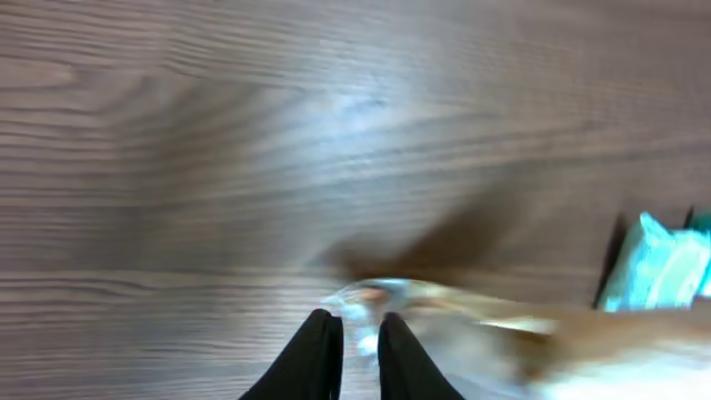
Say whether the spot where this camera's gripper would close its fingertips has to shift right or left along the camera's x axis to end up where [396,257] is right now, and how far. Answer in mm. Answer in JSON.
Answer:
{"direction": "right", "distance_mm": 30}

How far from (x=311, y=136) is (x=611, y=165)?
0.248 meters

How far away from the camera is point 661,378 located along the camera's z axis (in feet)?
0.491

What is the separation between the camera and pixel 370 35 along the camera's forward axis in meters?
0.237

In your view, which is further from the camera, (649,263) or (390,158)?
(649,263)

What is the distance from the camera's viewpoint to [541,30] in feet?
0.865

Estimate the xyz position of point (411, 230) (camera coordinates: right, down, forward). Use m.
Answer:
(0.040, 0.022, 0.266)

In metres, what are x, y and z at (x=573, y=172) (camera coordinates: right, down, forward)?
(0.175, -0.023, 0.289)

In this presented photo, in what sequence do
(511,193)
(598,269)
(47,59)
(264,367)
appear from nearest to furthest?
(47,59) → (264,367) → (511,193) → (598,269)

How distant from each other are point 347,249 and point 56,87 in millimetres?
200

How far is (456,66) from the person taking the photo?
0.254m

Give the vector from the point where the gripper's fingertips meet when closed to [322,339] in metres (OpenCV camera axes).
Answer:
(-0.006, -0.004, -0.018)

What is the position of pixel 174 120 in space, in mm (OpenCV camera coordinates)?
(-111, -49, 220)

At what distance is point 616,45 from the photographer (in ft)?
0.916

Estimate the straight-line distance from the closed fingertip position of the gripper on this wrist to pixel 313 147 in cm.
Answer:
16.4

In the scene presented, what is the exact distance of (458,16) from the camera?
0.815 feet

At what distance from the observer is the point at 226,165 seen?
231 millimetres

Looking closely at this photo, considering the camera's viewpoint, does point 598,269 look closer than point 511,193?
No

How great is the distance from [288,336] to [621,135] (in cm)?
30.9

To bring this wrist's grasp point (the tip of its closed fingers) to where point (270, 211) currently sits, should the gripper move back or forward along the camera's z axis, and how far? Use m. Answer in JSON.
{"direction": "forward", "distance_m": 0.147}

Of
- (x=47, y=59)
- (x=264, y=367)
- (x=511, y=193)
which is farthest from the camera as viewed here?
(x=511, y=193)

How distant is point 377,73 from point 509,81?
0.331 ft

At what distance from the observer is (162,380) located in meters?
0.244

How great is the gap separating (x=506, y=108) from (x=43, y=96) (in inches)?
11.65

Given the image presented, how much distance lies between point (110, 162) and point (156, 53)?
0.071m

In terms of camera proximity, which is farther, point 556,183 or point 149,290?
point 556,183

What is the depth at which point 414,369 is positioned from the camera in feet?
0.207
